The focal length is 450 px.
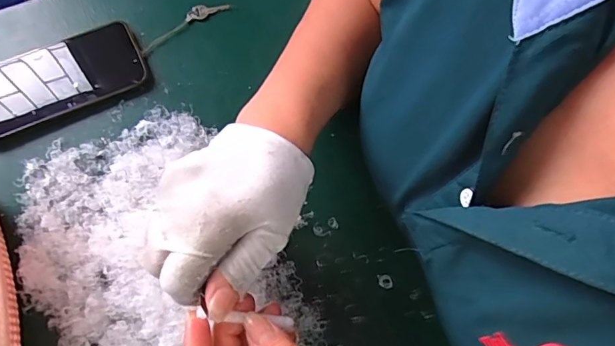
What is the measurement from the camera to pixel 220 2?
1.486ft

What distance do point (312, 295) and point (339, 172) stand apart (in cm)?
10.7

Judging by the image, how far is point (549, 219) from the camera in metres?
0.198

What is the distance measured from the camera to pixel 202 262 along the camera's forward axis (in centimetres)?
25.0

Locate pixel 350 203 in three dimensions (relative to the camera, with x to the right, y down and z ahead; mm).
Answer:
(36, 26, 399)

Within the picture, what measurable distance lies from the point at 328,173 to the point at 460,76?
175mm

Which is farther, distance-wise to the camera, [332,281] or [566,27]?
[332,281]

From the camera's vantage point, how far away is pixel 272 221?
0.871 ft

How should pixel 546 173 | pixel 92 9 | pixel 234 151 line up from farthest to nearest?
1. pixel 92 9
2. pixel 234 151
3. pixel 546 173

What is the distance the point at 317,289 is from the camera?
1.231ft

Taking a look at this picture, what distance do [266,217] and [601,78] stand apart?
17.0 cm

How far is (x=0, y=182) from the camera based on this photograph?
378 millimetres

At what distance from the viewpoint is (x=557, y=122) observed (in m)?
0.203

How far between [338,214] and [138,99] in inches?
8.41

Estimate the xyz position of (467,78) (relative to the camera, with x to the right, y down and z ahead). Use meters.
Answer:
(0.080, -0.048, 0.237)

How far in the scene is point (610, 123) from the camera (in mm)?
185

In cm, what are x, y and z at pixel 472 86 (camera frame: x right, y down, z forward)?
(8.1, -4.3, 23.2)

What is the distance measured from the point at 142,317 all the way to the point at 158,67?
0.232 metres

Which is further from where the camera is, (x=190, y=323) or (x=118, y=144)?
(x=118, y=144)

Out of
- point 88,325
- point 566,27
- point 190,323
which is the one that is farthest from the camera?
point 88,325

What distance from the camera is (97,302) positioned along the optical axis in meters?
0.337

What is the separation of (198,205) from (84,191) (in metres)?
0.169
